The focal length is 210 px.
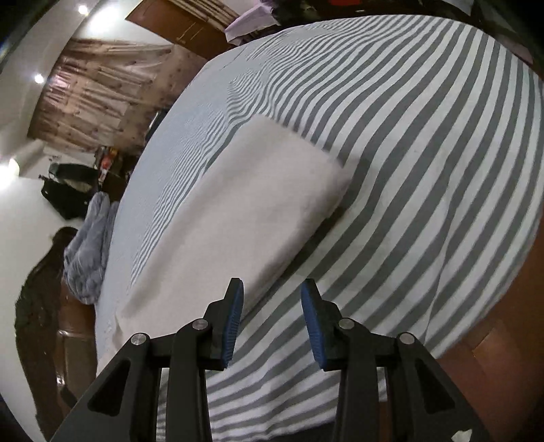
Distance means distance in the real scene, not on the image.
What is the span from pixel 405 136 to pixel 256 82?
0.31m

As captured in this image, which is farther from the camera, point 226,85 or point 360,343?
point 226,85

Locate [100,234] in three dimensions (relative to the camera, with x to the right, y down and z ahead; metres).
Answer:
(-1.151, 0.028, 1.080)

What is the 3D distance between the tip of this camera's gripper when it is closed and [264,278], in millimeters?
23

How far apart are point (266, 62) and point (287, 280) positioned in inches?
16.29

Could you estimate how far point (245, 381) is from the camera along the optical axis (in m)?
0.16

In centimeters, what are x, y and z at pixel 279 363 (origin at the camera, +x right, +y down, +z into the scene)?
(0.9, 10.7, 14.2)

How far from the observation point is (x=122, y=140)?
8.373 ft

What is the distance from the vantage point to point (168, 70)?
225.7cm

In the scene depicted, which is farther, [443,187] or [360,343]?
[443,187]

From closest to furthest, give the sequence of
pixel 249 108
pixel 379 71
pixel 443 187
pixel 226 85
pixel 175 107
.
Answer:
pixel 443 187 < pixel 379 71 < pixel 249 108 < pixel 226 85 < pixel 175 107

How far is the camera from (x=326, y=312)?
0.267 ft

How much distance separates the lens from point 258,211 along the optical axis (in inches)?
6.43

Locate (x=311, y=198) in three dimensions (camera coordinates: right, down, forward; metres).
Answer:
(0.029, -0.021, 0.140)

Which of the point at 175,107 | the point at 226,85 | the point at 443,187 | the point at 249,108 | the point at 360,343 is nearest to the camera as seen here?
the point at 360,343

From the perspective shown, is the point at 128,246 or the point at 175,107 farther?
the point at 175,107

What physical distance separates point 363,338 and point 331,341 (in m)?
0.01

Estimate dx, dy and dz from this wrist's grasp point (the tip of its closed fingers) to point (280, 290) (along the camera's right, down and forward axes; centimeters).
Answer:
(0.8, 1.2, 3.2)

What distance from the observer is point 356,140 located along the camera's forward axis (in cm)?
14.5

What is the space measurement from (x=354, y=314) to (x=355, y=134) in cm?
13.6

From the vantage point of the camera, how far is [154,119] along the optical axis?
256.4cm

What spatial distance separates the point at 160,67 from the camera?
2.17 metres

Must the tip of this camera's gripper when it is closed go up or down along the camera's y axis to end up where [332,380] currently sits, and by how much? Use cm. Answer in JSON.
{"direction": "down", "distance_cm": 6.8}

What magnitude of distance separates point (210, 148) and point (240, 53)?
51.8 centimetres

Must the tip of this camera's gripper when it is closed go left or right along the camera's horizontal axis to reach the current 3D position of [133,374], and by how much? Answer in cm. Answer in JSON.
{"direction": "left", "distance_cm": 4.6}

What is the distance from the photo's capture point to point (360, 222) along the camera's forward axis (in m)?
0.13

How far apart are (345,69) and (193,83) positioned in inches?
44.55
